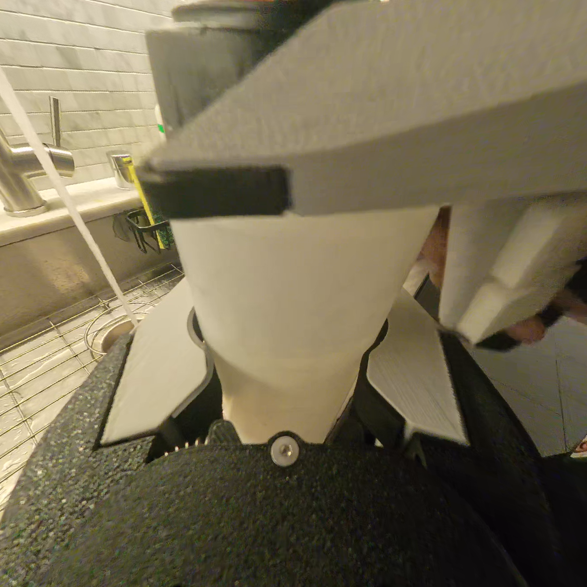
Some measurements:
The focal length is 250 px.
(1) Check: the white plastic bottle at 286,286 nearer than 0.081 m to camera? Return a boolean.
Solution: true
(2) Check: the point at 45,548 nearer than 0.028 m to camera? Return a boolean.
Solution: false
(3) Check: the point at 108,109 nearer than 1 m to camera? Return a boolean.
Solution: true
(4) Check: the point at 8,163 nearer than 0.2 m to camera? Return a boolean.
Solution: false
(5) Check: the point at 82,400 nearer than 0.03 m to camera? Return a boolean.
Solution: false
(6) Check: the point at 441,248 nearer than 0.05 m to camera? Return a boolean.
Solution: false
